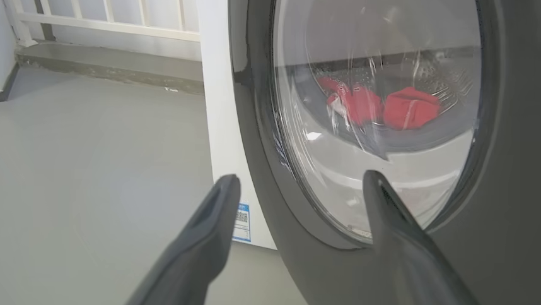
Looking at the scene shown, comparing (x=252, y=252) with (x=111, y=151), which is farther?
(x=111, y=151)

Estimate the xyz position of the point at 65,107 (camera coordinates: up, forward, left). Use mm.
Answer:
(180, 1287, 809)

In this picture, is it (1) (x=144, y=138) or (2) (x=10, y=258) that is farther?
(1) (x=144, y=138)

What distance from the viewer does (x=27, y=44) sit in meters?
1.51

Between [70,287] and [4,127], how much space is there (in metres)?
0.85

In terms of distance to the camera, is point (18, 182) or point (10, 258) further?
point (18, 182)

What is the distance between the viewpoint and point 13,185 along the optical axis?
87.8cm

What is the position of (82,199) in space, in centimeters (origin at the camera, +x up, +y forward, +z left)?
(-11.7, 83.2, 47.0)

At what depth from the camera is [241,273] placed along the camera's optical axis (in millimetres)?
644

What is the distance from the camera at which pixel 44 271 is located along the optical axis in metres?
0.65

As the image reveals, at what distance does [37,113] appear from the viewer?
1252mm

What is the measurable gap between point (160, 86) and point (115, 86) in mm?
256

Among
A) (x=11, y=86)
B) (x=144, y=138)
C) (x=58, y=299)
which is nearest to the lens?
(x=58, y=299)

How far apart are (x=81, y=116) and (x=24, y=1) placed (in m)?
0.69

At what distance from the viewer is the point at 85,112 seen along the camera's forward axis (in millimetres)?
1248

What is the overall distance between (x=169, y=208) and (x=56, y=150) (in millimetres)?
493

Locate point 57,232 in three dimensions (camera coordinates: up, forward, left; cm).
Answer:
(-17.5, 74.0, 46.9)

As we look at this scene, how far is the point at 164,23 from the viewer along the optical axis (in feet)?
4.09

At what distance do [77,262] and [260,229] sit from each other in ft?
1.22

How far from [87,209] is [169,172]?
0.21 meters

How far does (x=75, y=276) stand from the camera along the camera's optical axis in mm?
641

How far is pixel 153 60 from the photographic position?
1399 mm

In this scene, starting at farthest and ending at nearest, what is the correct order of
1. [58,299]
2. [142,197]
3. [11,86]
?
[11,86]
[142,197]
[58,299]
